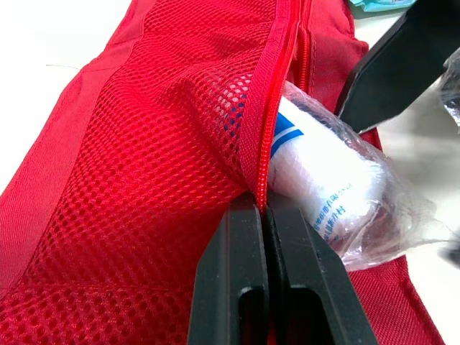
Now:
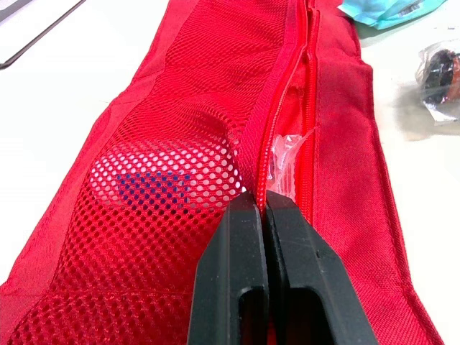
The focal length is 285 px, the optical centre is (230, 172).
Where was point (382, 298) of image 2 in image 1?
[381, 288]
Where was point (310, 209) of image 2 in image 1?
hidden
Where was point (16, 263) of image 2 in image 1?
out of view
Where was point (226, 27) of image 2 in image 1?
out of view
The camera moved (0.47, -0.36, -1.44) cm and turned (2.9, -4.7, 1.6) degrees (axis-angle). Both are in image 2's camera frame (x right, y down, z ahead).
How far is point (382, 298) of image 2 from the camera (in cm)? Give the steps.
In image 1: (381, 288)
Lens distortion: small
Without the rotation = (381, 288) rotated by (-2.9, 4.7, -1.6) degrees = (420, 307)
Shift in x = 420 - 382 = 38 px
Pixels from centre = 420 - 230 = 190 px
Depth = (focal length * move right - pixels from centre * move ahead) / shift = (285 * 0.47 - 190 * (-1.44)) / 38 = (133.95 - (-273.6)) / 38 = 407.55 / 38 = 10.7 cm
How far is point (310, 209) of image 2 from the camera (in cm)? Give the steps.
In image 1: hidden, so can't triangulate
Depth by eye: about 13.2 cm
